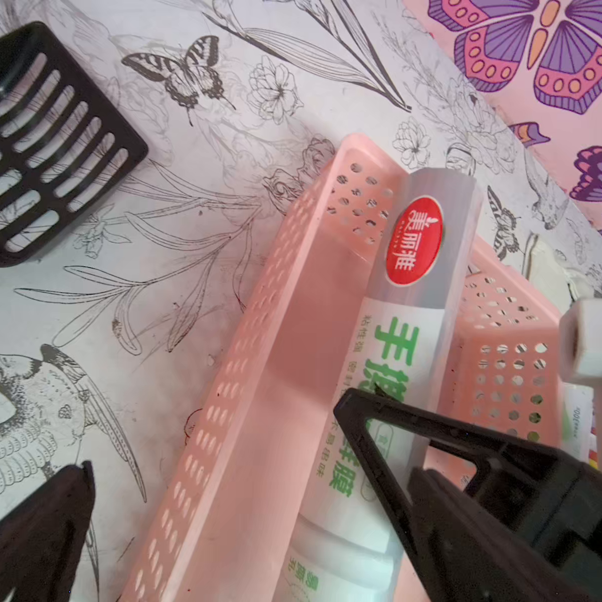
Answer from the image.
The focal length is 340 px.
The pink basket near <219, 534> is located 6in from the end effector's fingertips.
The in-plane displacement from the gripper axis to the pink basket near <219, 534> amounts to 1in left and 6in down.
